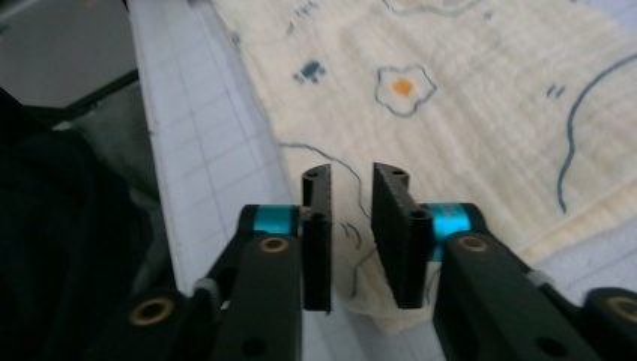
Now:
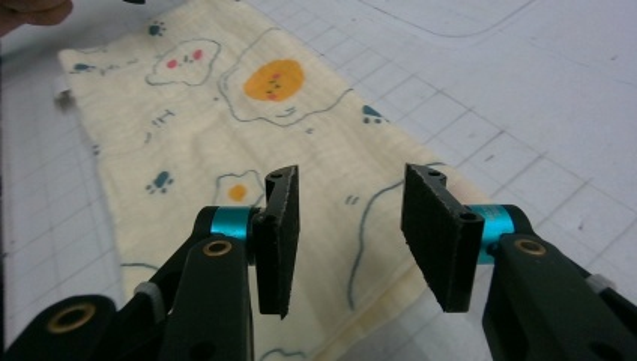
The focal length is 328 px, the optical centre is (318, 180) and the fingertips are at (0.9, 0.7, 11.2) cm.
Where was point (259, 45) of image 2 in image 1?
out of view
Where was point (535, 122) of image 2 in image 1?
out of view
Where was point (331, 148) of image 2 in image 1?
[519, 31]
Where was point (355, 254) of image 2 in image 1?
[563, 154]
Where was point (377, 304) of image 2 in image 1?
[592, 212]
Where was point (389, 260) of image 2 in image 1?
[619, 163]
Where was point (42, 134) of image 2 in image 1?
[171, 27]
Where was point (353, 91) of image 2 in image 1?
out of view
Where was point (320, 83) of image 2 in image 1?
out of view
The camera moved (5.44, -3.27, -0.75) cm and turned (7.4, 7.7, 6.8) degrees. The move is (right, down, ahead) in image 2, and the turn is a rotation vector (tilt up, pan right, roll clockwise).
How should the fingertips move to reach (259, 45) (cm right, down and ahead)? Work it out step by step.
Match in image 1: out of view, so can't triangulate
Depth ≈ 22.3 cm
Right of the camera = (x − centre x) × depth / focal length = (259 − 318) × 22.3 / 328 = -4.0 cm
Down from the camera = (y − centre y) × depth / focal length = (45 − 180) × 22.3 / 328 = -9.2 cm
From the fingertips = (right, down, depth) − fingertips = (-4.0, -9.2, 22.3) − (0.9, 0.7, 11.2) = (-4.9, -9.9, 11.1) cm
Between the fingers? no
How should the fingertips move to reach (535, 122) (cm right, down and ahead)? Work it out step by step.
Match in image 1: out of view, so can't triangulate
Depth ≈ 15.0 cm
Right of the camera ≈ 10.1 cm
Down from the camera ≈ -2.7 cm
From the fingertips = (right, down, depth) − fingertips = (10.1, -2.7, 15.0) − (0.9, 0.7, 11.2) = (9.2, -3.4, 3.8) cm
Between the fingers? no
